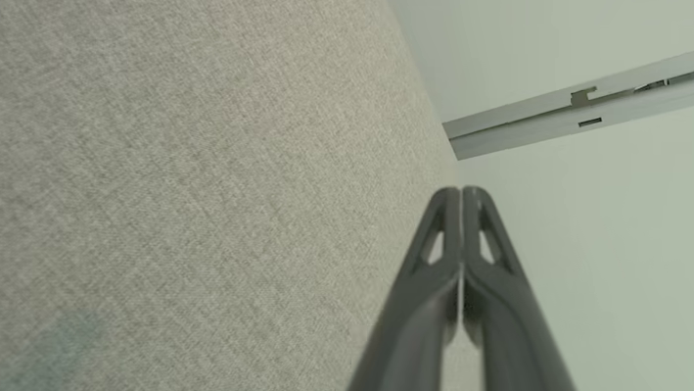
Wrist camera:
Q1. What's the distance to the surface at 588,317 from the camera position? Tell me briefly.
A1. 34.3 inches or so.

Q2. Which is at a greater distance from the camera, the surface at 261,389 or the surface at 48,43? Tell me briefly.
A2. The surface at 261,389, by depth.

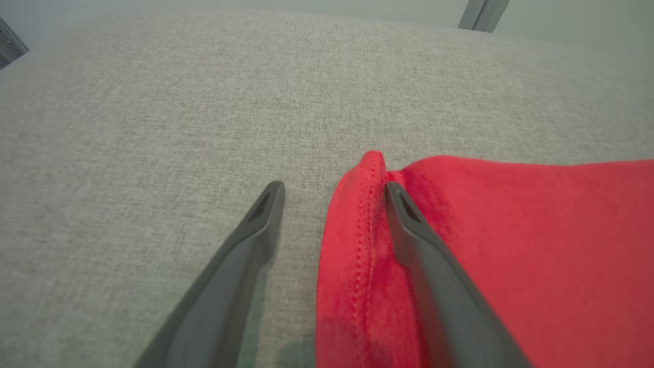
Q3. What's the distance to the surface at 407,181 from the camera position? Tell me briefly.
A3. 4.3 inches or so.

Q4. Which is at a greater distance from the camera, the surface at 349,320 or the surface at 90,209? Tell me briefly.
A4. The surface at 90,209, by depth.

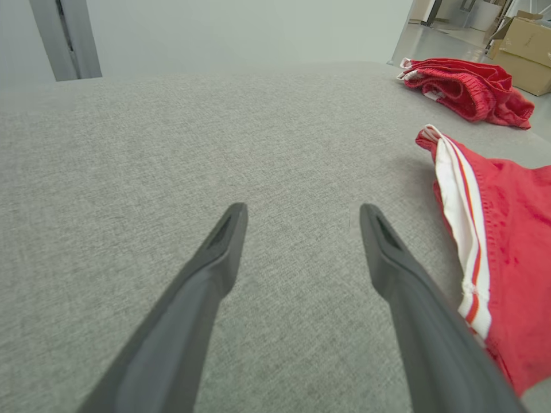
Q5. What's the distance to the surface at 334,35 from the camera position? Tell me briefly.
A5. 31.2 inches or so.

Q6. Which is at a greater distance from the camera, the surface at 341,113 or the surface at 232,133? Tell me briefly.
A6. The surface at 341,113, by depth.

